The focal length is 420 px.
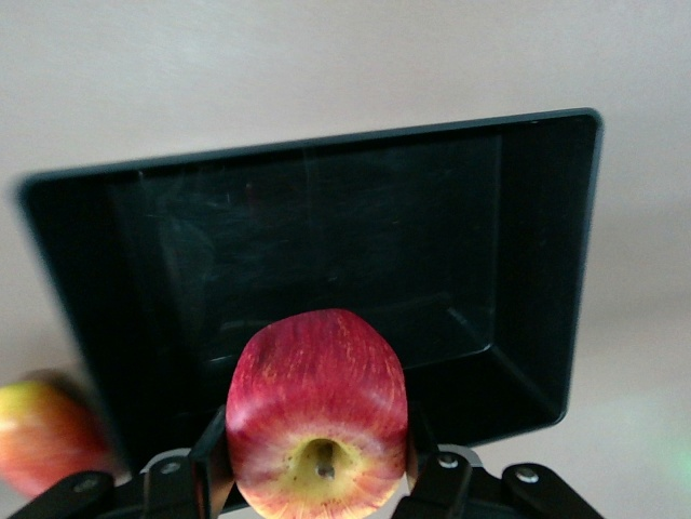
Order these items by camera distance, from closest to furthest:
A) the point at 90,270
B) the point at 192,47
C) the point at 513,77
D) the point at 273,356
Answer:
the point at 273,356 → the point at 90,270 → the point at 192,47 → the point at 513,77

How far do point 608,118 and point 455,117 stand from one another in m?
0.146

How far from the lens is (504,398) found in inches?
14.05

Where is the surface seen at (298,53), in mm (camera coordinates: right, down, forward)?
(-35, -146, 290)

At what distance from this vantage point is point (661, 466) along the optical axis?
561mm

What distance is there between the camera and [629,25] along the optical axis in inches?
13.21

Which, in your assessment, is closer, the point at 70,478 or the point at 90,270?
the point at 70,478

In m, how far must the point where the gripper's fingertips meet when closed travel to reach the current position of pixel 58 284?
0.160

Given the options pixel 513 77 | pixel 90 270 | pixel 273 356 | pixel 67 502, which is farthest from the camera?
pixel 513 77

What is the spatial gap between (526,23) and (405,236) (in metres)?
0.187

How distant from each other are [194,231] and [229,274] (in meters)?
0.042

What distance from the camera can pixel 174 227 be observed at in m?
0.310

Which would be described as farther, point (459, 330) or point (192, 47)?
point (459, 330)

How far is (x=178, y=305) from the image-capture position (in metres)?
0.331

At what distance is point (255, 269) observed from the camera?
0.336 metres

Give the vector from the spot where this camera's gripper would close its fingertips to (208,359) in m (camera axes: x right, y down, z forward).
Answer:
(-0.108, 0.018, 0.189)

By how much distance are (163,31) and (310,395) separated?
262 mm

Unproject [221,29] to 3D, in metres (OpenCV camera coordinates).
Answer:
(-0.084, -0.155, 0.274)

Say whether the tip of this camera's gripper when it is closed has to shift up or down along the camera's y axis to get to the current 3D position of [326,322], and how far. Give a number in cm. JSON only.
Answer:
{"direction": "up", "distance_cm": 4.2}

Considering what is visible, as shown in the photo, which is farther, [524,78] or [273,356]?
[524,78]

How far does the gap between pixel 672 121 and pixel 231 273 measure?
0.412 metres

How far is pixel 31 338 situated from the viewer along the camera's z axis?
1.040 feet

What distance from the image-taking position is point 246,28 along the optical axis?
27.7cm

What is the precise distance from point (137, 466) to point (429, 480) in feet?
0.848

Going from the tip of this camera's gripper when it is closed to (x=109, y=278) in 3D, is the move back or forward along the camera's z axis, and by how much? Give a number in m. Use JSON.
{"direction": "forward", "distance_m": 0.112}

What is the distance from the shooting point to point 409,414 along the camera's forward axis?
14.3 centimetres

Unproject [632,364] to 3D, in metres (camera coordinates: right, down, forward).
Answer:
(0.325, 0.115, 0.476)
